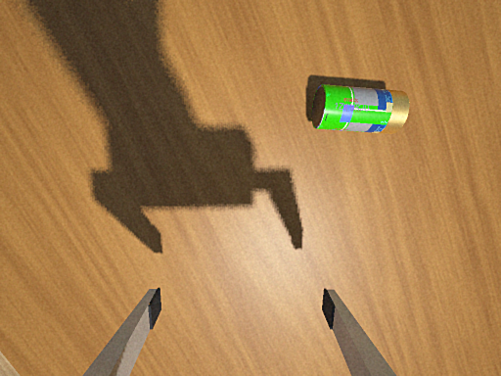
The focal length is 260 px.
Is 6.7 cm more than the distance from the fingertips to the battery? No.
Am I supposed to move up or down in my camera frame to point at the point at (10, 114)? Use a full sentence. Judging by the wrist camera, the tool tip reaches alignment with the point at (10, 114) by moving up.
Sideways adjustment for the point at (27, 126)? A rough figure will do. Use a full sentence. The left-right offset of the point at (27, 126) with respect to the end effector is 13 cm to the left.
